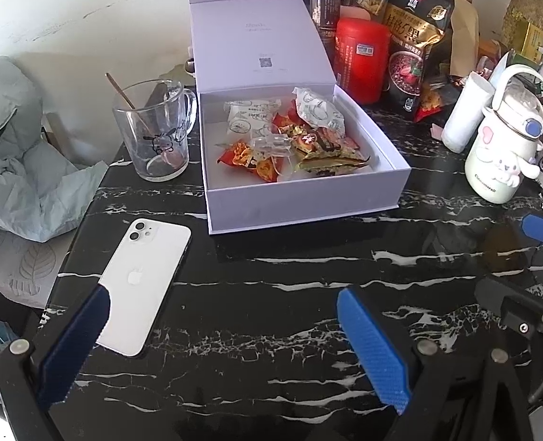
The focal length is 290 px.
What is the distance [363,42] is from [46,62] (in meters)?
0.815

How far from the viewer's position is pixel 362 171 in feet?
1.206

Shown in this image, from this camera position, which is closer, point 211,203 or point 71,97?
point 211,203

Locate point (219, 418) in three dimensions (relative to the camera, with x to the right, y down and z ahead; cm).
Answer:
(-3.2, 15.1, 18.2)

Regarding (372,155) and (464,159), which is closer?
(372,155)

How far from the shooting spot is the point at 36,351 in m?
0.056

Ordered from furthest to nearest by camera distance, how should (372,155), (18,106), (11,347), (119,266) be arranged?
(18,106) → (372,155) → (119,266) → (11,347)

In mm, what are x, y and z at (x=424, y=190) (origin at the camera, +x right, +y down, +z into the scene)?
(210, -37, 357)

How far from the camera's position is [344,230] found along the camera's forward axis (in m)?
0.309

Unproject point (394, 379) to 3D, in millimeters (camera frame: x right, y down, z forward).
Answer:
(37, 45, 69)

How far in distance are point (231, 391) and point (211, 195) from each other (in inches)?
6.67

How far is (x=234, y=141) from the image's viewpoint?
14.39 inches

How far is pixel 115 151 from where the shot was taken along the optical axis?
2.684ft

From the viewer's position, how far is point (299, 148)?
1.141 ft

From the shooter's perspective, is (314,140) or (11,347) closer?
(11,347)

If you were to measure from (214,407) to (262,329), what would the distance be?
0.077 metres

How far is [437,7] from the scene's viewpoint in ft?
1.080

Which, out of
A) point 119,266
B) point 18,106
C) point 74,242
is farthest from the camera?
point 18,106

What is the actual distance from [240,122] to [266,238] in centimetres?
16.4

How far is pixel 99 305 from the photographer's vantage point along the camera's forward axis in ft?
0.302

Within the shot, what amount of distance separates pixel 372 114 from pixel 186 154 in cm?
33.9

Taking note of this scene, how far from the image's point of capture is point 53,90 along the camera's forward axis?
2.037 ft

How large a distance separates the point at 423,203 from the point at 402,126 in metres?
0.191
